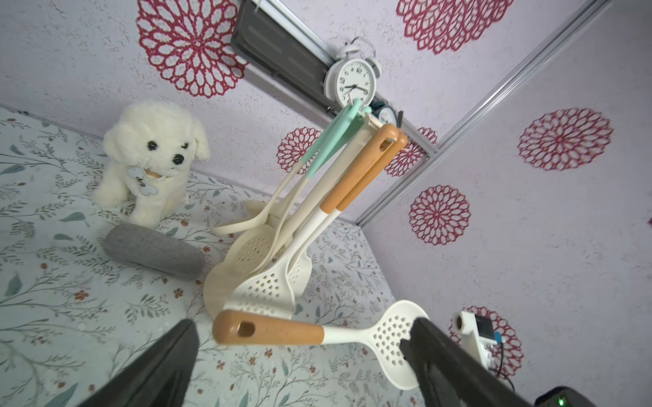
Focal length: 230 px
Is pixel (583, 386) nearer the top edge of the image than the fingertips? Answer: no
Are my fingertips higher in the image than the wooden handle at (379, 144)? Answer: no
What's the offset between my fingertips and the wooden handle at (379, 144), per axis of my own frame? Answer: right 7.8 centimeters, then up 2.5 centimeters, then forward 19.5 centimeters
